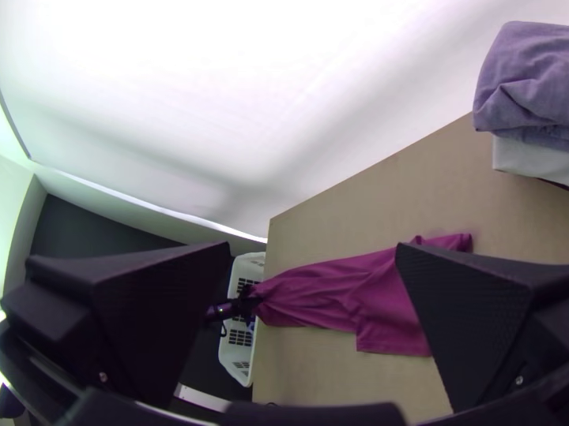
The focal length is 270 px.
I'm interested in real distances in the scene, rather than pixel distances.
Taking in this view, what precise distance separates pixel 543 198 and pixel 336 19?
0.423 meters

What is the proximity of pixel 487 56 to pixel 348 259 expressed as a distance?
47.2 centimetres

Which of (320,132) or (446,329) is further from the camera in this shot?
(320,132)

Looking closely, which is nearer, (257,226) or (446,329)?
(446,329)

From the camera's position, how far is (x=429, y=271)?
7.8 cm

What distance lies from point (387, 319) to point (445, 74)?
466 millimetres

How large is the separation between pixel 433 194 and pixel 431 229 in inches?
2.59

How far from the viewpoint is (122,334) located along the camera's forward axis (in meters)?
0.051

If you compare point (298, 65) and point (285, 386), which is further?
point (285, 386)

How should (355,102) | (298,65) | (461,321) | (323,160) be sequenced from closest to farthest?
(461,321) < (298,65) < (355,102) < (323,160)

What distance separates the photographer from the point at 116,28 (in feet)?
1.204

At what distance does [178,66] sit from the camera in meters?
0.473

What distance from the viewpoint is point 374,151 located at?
25.90 inches

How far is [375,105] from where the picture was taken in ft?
1.674

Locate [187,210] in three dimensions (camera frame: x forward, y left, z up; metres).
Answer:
(1.215, 0.452, 0.005)

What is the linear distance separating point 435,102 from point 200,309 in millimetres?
562

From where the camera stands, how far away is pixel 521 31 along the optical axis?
17.0 centimetres

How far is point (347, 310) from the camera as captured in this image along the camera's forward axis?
535 millimetres

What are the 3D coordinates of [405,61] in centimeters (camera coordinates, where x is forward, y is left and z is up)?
(39.1, -21.2, 26.8)

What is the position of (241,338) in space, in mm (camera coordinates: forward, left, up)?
(1258, 227, -634)

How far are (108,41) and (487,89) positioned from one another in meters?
0.674

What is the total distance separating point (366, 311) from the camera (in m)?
0.485

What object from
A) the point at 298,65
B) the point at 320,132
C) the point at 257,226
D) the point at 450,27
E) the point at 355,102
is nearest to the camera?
the point at 450,27
